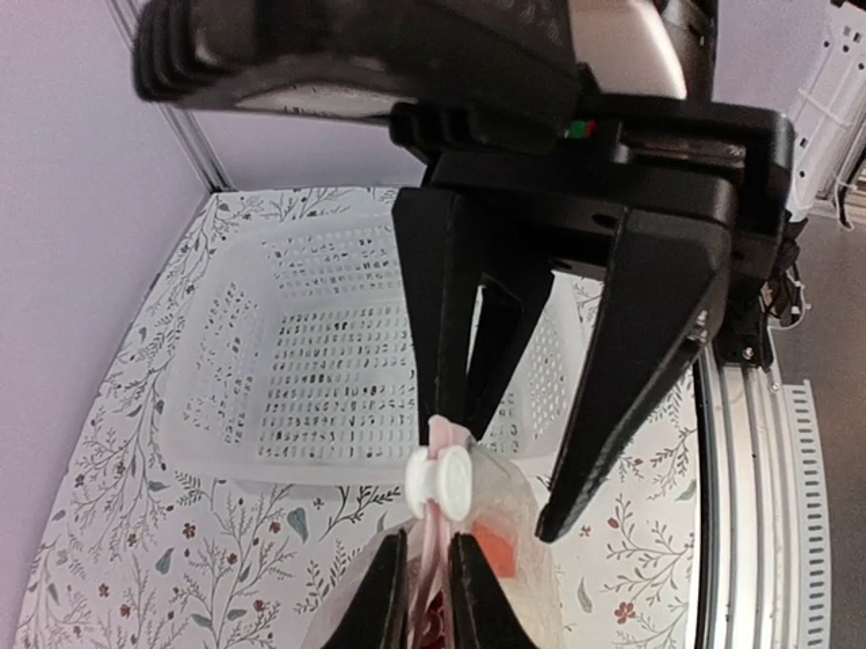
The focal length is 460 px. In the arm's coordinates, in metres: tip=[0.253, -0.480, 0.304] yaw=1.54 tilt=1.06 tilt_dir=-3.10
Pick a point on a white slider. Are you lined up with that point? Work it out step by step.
White slider: at (440, 480)
Going straight down, the gripper lands at: (477, 586)
Gap right in the picture ~ 0.004 m
Gap up in the picture ~ 0.012 m
Picture right, in the arm's axes = (cos(yaw), sin(yaw)) = (cos(1.54), sin(1.54)) = (0.031, 1.000)
Picture up, in the arm's axes = (-sin(yaw), cos(yaw)) = (-1.000, 0.031)
Move = gap right * picture right + gap up * picture up = 0.004 * (0.031, 1.000) + 0.012 * (-1.000, 0.031) = (-0.012, 0.004) m
Target = tip + move = (0.253, -0.480) + (-0.012, 0.004) = (0.241, -0.476) m
Distance to move = sqrt((-0.012)**2 + 0.004**2) = 0.013 m
Lined up (within 0.02 m)? 0.013 < 0.02, so yes
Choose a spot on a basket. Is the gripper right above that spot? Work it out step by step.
Basket: at (290, 388)
Going straight down, the gripper lands at: (477, 586)
Gap right in the picture ~ -0.188 m
Gap up in the picture ~ 0.195 m
Picture right, in the arm's axes = (cos(yaw), sin(yaw)) = (cos(1.54), sin(1.54)) = (0.031, 1.000)
Picture up, in the arm's axes = (-sin(yaw), cos(yaw)) = (-1.000, 0.031)
Move = gap right * picture right + gap up * picture up = -0.188 * (0.031, 1.000) + 0.195 * (-1.000, 0.031) = (-0.201, -0.182) m
Target = tip + move = (0.253, -0.480) + (-0.201, -0.182) = (0.052, -0.662) m
Distance to move = sqrt((-0.201)**2 + (-0.182)**2) = 0.271 m
Lined up (within 0.02 m)? 0.271 >= 0.02, so no
